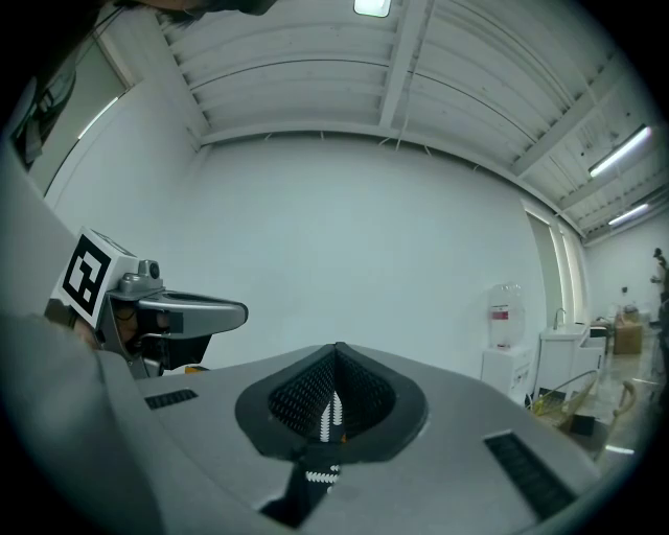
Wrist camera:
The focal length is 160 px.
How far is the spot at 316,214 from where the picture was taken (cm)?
Around 104.3 cm.
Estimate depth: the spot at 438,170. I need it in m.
Around 1.227 m.
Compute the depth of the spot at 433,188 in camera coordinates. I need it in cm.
Around 116.0 cm.
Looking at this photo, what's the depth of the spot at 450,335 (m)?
Around 0.866 m.
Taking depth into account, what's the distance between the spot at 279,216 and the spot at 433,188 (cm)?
Around 128.4 cm.
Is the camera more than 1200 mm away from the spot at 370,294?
No.
